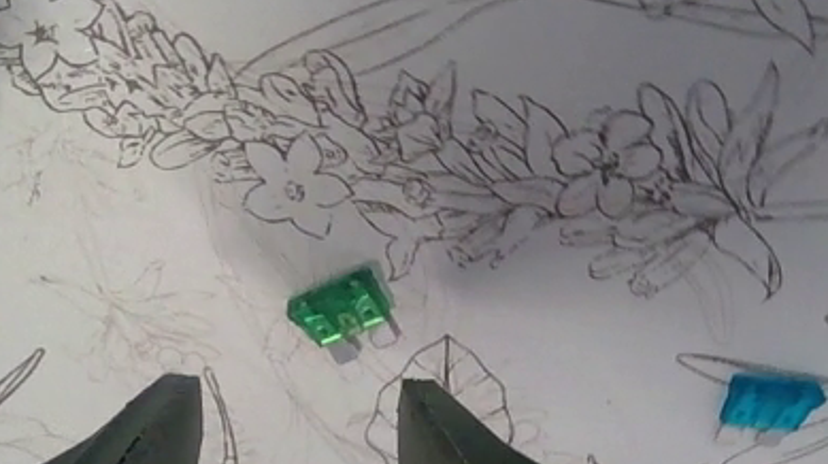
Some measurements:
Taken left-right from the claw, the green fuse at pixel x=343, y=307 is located 0.5 inches right.
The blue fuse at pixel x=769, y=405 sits 4.2 inches from the gripper's fingertips.
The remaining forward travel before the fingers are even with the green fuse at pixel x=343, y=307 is 1.0 inches.
